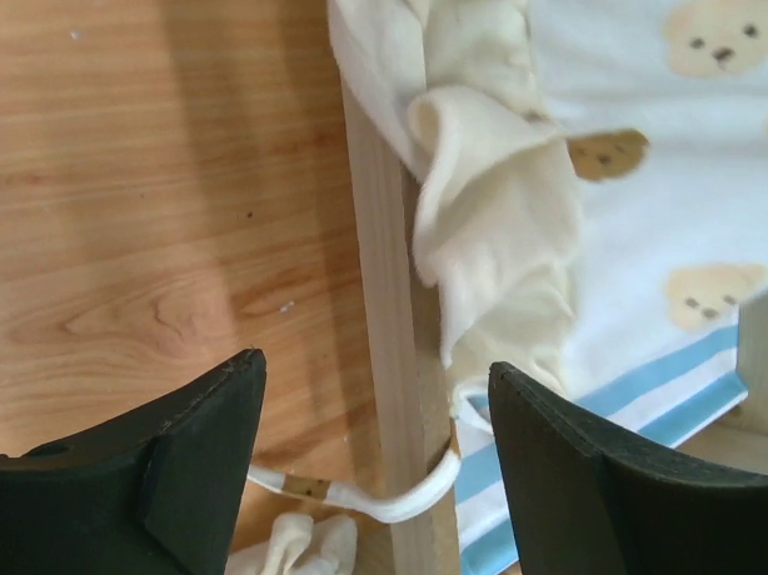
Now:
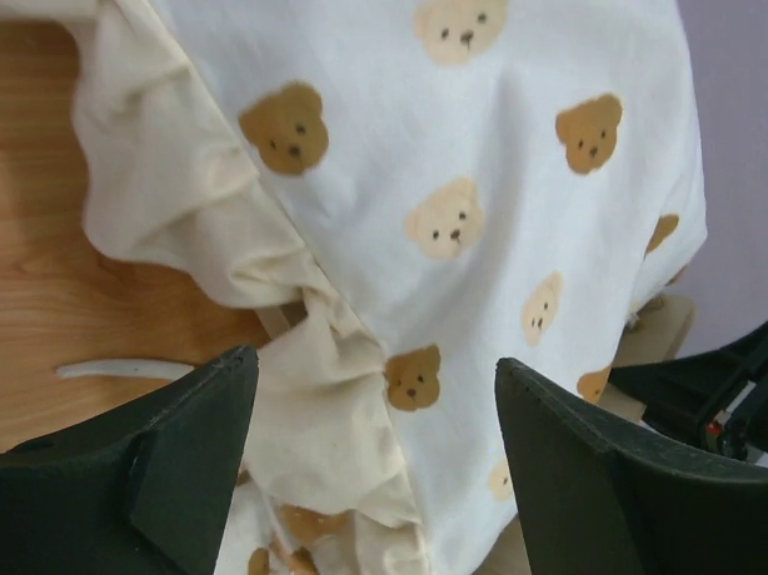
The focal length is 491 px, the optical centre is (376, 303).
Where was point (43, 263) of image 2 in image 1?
[94, 320]
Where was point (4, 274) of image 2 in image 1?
[50, 336]
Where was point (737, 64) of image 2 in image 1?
out of view
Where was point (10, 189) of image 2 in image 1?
[55, 232]
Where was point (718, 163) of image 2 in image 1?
out of view
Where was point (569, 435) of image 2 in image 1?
on the gripper
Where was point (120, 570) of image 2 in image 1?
on the gripper
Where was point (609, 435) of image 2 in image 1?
on the gripper
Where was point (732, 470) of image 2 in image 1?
on the gripper
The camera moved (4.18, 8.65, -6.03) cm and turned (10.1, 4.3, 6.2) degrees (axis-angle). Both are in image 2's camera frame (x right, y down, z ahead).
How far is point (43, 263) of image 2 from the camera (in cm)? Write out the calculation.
Match in image 1: (94, 320)
Lens distortion: small
Corrected for the turn = (94, 320) rotated by (-10.1, -4.3, -6.2) degrees = (42, 446)
Shift in y = 446 - 263 = 183 px
Pixels from centre = 446 - 303 = 143 px
Depth = (focal length * move down - pixels from centre * move ahead) / shift = (491 * 8.65 - 143 * (-6.03)) / 183 = (4247.15 - (-862.29)) / 183 = 5109.44 / 183 = 27.9 cm
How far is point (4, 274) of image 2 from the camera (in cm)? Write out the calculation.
Match in image 1: (50, 336)
Lens distortion: small
Corrected for the turn = (50, 336) rotated by (-10.1, -4.3, -6.2) degrees = (-8, 470)
Shift in y = 470 - 274 = 196 px
Pixels from centre = 470 - 303 = 167 px
Depth = (focal length * move down - pixels from centre * move ahead) / shift = (491 * 8.65 - 167 * (-6.03)) / 196 = (4247.15 - (-1007.01)) / 196 = 5254.16 / 196 = 26.8 cm
